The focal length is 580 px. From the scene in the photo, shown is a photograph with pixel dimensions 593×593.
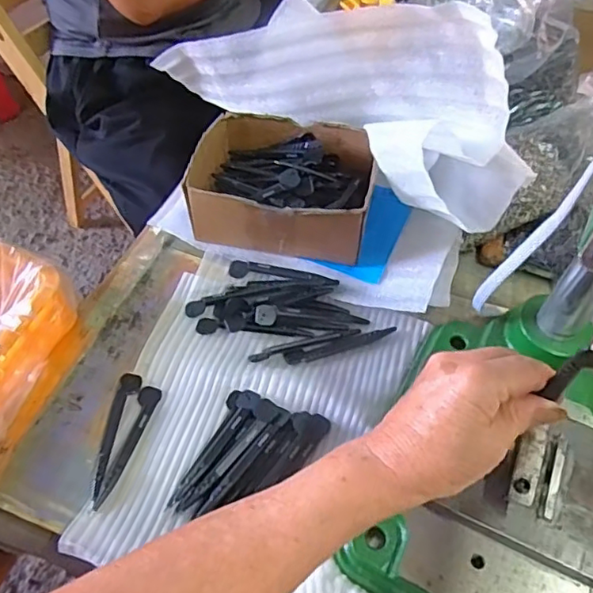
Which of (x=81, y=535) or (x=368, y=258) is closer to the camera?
(x=81, y=535)

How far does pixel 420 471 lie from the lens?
301 mm

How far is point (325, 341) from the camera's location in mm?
491

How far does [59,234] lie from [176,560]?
1079 mm

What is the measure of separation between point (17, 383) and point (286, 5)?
1.313 feet

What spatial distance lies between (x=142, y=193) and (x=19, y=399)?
0.363m

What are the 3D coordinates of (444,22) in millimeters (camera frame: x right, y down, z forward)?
(110, -204, 426)

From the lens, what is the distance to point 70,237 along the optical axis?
1.221 metres

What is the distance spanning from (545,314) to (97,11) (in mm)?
707

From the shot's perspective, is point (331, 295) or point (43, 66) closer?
point (331, 295)

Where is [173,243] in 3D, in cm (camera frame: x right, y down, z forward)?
(-11.8, -5.1, 55.2)

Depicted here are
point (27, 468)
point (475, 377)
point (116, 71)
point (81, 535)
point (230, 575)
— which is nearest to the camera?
point (230, 575)

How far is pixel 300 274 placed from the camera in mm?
518

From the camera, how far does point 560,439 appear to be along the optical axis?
0.397 meters

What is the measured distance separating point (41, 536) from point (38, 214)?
0.985m

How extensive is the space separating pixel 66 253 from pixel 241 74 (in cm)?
78.9

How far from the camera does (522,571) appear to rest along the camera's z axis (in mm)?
365

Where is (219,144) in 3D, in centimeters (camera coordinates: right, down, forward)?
(-7.5, -14.8, 55.6)

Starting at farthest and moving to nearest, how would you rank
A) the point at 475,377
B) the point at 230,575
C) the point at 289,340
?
the point at 289,340 → the point at 475,377 → the point at 230,575

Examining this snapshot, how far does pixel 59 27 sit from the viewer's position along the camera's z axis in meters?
0.798

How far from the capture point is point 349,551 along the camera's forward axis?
1.274 feet

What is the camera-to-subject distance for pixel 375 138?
0.506 m

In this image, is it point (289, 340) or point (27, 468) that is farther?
point (289, 340)
